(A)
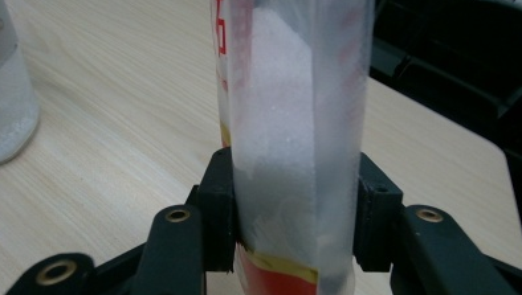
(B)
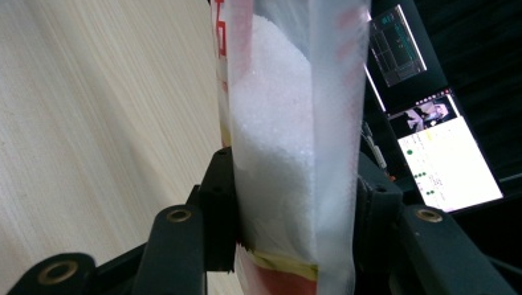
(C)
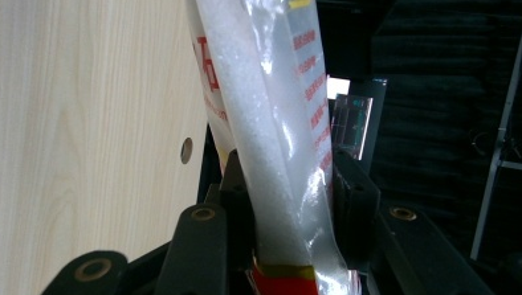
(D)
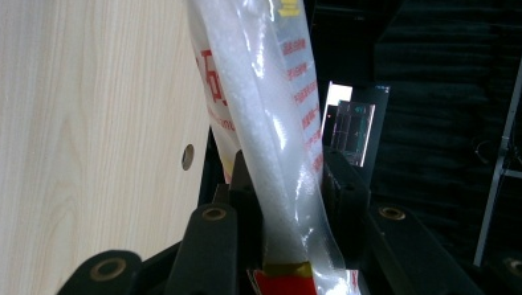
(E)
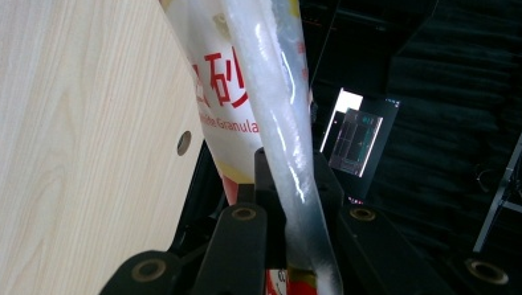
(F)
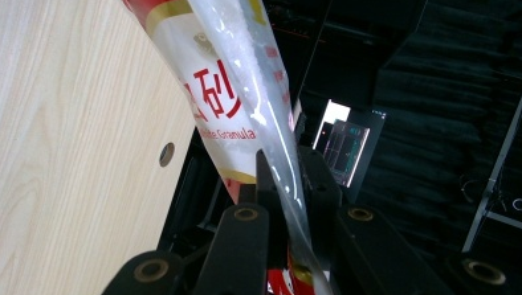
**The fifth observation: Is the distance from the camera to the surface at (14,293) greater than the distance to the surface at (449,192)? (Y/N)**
N

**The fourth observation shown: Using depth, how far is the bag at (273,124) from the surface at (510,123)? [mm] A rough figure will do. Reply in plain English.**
Looks like 2135 mm.

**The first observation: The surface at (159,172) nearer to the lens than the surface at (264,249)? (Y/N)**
N

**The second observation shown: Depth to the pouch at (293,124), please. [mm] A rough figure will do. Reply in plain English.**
Looks like 64 mm.

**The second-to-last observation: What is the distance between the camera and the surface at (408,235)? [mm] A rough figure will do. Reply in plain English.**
About 1789 mm.

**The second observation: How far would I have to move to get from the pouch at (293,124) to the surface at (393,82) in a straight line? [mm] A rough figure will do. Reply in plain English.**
About 1606 mm apart.

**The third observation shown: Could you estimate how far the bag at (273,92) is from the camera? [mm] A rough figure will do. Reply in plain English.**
Close to 69 mm.

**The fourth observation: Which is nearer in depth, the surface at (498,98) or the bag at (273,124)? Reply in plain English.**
Closer: the bag at (273,124)

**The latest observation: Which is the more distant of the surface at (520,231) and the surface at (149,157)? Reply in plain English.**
I think the surface at (520,231).

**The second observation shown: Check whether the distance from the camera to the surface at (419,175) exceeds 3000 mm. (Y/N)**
N

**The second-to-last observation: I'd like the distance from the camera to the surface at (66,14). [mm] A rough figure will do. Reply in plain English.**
Somewhere near 246 mm.

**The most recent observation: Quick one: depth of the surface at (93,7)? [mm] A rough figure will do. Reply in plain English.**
About 290 mm from the camera.

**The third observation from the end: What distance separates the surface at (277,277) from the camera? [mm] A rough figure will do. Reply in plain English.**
Roughly 78 mm from the viewpoint.

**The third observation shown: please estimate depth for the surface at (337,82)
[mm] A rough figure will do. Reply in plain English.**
Approximately 1565 mm.

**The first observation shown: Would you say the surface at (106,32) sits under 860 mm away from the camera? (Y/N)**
Y

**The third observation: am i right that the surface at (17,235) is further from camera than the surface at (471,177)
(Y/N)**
N

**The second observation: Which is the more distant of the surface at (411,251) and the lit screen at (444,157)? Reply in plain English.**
The more distant is the lit screen at (444,157).

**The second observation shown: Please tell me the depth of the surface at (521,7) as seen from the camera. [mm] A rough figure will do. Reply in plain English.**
Looks like 1442 mm.

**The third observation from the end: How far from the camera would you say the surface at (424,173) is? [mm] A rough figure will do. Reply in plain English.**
1765 mm.

